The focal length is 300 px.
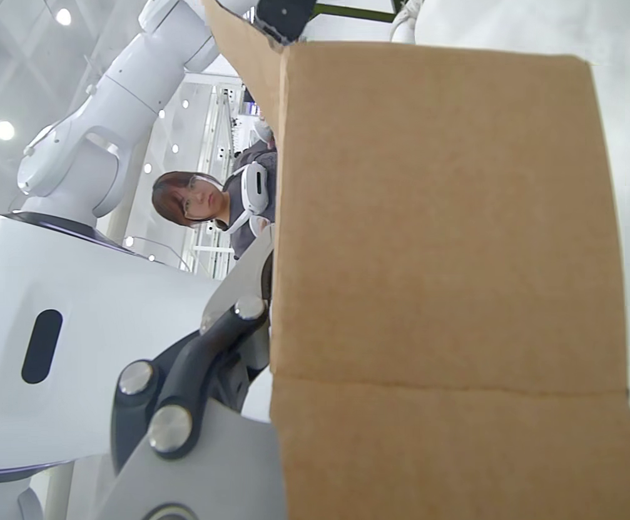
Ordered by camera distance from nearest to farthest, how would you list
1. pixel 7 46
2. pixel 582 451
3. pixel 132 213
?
pixel 582 451
pixel 7 46
pixel 132 213

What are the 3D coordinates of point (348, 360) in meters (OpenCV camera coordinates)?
(0.006, 0.018, 0.056)

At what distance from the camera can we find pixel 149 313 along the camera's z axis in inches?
13.57

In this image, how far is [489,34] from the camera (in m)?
0.271

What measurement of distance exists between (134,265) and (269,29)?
1.132ft

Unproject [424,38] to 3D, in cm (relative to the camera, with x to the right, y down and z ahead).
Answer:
(16.1, -32.2, 39.3)

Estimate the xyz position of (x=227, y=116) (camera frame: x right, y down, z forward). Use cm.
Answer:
(-160.0, -261.0, 497.9)

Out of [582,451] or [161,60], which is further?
[161,60]

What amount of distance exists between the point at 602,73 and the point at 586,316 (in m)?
0.229

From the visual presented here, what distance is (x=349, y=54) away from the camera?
0.206ft

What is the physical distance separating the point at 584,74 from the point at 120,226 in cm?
500.5

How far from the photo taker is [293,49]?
0.063 metres

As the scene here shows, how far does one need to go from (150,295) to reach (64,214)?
16.9cm

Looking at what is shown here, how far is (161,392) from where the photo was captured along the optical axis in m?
0.066

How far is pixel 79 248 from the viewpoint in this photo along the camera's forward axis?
325 millimetres

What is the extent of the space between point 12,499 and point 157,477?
46.4cm

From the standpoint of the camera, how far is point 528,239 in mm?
61

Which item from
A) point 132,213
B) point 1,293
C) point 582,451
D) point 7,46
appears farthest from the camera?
point 132,213

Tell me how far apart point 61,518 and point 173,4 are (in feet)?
17.676

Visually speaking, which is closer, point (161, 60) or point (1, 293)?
point (1, 293)

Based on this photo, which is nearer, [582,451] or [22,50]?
[582,451]

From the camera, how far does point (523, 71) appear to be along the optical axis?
6.4 centimetres

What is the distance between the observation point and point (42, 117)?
3.241 metres
